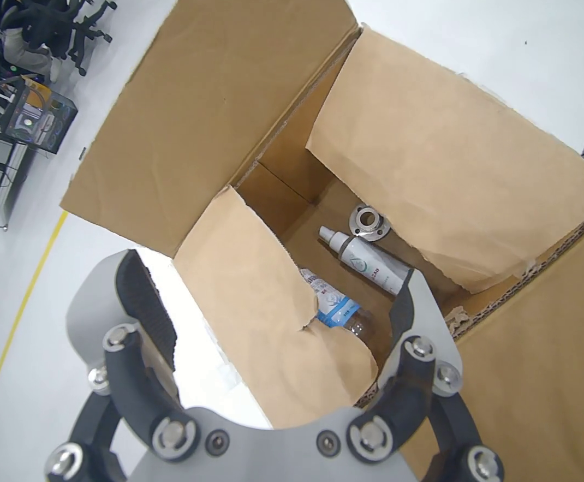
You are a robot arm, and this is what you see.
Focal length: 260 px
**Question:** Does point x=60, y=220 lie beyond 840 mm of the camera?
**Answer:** yep

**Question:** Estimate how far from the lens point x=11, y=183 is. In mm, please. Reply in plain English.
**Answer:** From where the picture was taken, point x=11, y=183 is about 2334 mm away.

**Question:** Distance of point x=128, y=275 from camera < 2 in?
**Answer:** nope

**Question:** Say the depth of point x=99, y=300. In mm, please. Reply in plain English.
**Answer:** The range from the camera to point x=99, y=300 is 83 mm.

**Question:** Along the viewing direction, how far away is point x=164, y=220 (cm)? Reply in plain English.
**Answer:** Looking through the camera, point x=164, y=220 is about 25.9 cm away.

